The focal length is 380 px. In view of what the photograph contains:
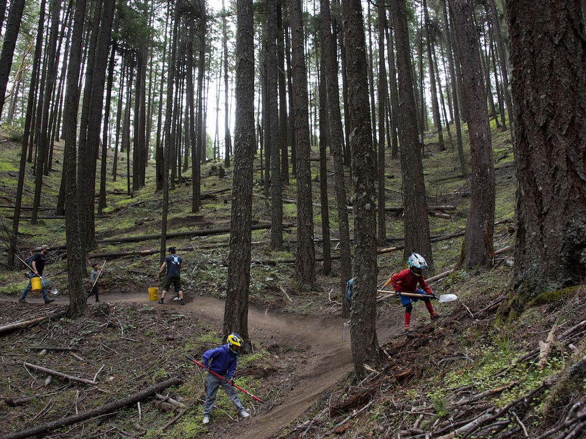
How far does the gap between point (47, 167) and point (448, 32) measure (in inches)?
1299

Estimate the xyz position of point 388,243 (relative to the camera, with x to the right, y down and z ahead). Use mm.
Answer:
(4544, 1131, 18199)

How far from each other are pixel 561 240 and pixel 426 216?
26.0 feet

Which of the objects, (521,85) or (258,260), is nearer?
(521,85)

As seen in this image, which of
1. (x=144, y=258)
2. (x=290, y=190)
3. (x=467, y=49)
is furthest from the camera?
(x=290, y=190)

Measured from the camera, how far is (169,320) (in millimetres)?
11087

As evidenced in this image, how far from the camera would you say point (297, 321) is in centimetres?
1177

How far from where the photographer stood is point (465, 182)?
2478cm

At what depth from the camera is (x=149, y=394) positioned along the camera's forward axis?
305 inches

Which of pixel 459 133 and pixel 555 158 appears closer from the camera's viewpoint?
pixel 555 158

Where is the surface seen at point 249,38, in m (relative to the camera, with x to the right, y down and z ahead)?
(-1.04, -4.34, 9.17)

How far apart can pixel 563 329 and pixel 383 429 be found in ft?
5.97

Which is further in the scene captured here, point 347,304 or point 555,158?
point 347,304

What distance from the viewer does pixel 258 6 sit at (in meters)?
21.1

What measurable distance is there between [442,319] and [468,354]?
1881 mm

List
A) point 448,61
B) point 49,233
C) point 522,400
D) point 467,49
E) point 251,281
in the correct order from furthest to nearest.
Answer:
point 448,61 → point 49,233 → point 251,281 → point 467,49 → point 522,400

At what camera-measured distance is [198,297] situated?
13.8m

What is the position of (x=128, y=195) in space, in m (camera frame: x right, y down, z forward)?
(-13.21, -1.95, 30.63)

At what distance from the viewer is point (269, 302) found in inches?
524

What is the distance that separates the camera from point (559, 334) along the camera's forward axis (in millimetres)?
3257

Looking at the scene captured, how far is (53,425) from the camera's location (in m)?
6.79

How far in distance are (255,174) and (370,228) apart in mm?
25581

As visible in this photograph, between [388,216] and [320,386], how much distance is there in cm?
1687
